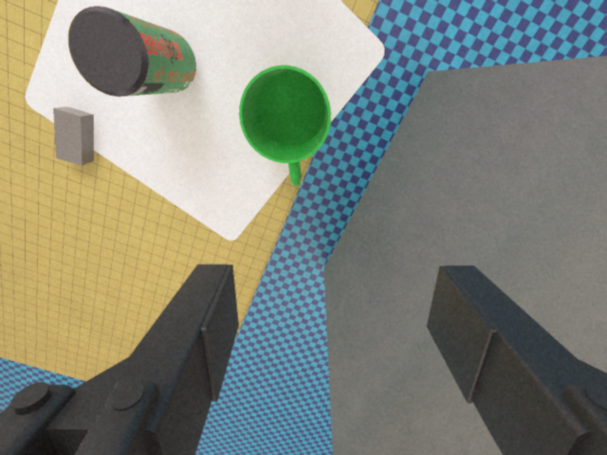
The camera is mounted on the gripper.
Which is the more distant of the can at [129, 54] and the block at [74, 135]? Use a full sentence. Of the can at [129, 54] and the block at [74, 135], the camera is farther from the block.
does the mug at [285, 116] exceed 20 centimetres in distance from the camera Yes.
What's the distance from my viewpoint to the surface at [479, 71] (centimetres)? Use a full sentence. The distance between the lens and the surface at [479, 71] is 69.6 centimetres.
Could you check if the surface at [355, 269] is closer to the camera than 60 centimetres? No.
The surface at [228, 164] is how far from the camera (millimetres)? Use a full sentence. The surface at [228, 164] appears at a camera distance of 409 millimetres.
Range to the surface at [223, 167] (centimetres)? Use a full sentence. From the lens, the surface at [223, 167] is about 41.1 centimetres away.
